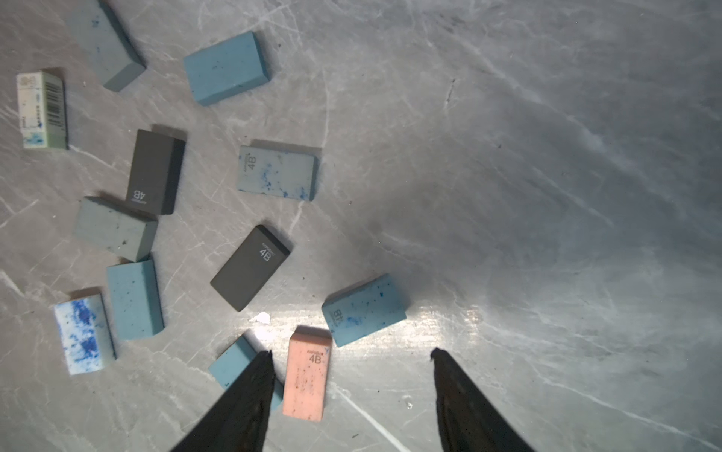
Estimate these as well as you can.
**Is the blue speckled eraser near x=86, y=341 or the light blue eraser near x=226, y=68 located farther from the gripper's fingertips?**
blue speckled eraser

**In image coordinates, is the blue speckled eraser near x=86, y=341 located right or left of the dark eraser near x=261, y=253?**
left

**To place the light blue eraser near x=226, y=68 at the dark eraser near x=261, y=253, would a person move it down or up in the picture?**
down

